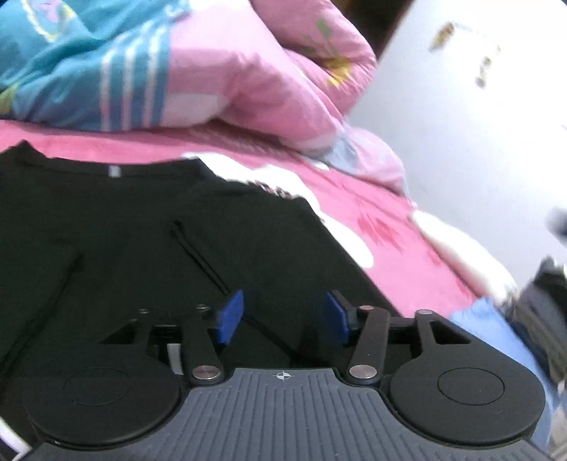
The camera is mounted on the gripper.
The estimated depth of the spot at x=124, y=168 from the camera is 206 millimetres.
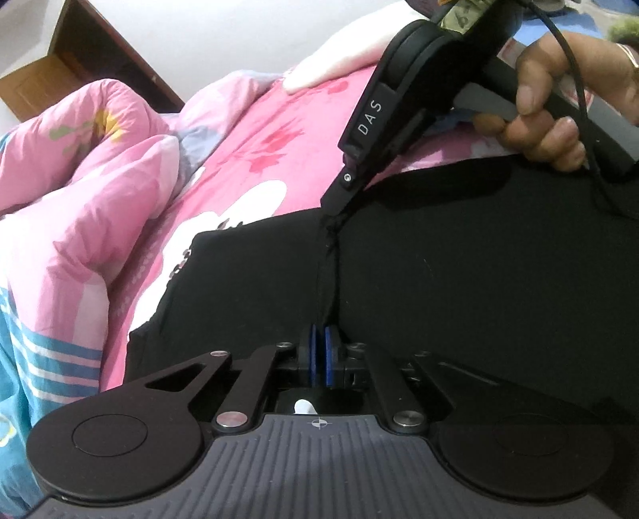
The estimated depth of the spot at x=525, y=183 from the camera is 131 millimetres.
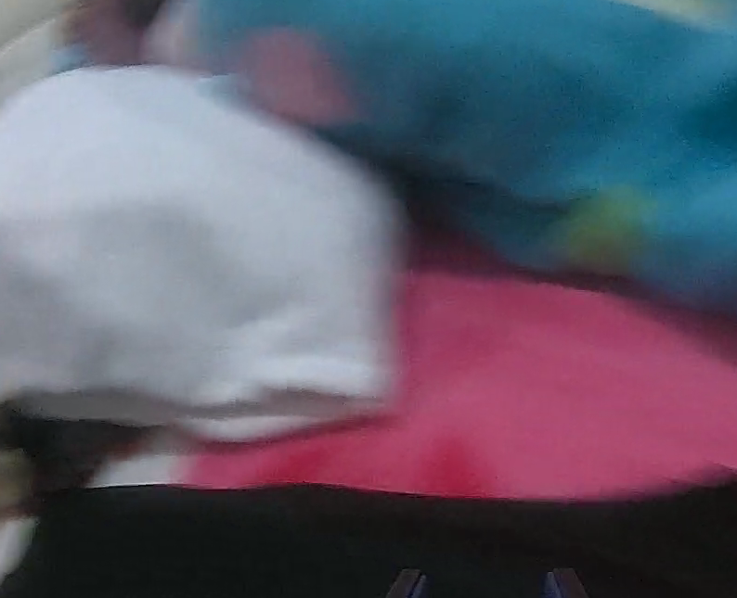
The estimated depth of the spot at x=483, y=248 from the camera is 311 millimetres.
